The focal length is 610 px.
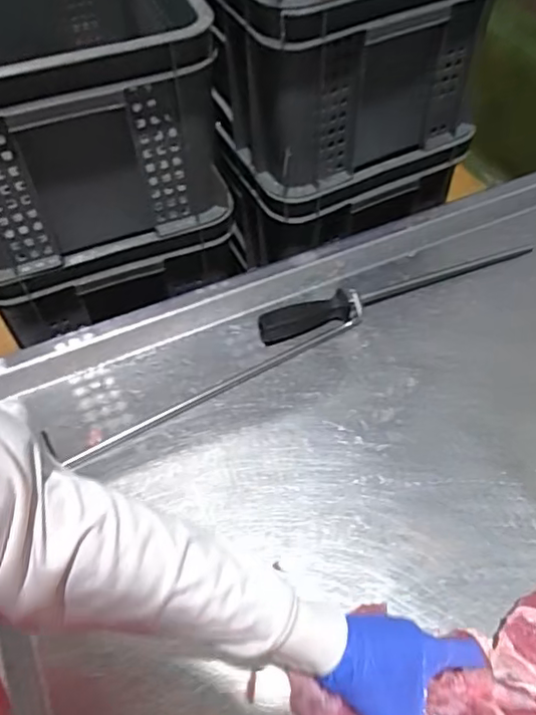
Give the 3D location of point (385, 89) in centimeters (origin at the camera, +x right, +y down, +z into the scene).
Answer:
(16.0, -36.2, 82.8)

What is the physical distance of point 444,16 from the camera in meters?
0.764

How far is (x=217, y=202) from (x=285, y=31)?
241 millimetres

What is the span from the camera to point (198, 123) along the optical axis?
0.729 m

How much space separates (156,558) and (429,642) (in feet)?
0.799

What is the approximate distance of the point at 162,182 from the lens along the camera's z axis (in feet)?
2.569

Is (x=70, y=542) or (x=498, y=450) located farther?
(x=498, y=450)

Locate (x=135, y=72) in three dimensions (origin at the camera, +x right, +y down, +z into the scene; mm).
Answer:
(-142, -303, 656)

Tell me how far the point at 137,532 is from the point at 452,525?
38.0 cm

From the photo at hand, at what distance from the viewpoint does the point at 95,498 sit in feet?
1.324

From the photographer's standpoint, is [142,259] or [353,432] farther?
[142,259]

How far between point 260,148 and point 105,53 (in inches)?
11.74

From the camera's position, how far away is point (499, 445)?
702 millimetres

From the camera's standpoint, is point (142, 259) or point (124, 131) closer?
point (124, 131)

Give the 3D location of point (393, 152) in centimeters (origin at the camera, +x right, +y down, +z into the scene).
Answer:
(18.9, -30.8, 91.6)

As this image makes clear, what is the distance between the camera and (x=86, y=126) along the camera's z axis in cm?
67.6

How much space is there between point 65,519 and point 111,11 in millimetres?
978

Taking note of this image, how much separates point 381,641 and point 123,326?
487 millimetres

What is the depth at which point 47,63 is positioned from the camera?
24.42 inches

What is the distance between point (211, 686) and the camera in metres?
0.535

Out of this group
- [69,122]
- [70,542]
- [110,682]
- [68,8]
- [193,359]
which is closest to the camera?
[70,542]

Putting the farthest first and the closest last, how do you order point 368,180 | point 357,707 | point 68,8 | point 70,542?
point 68,8 > point 368,180 > point 357,707 > point 70,542

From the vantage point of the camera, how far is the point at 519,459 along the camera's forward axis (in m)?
0.692
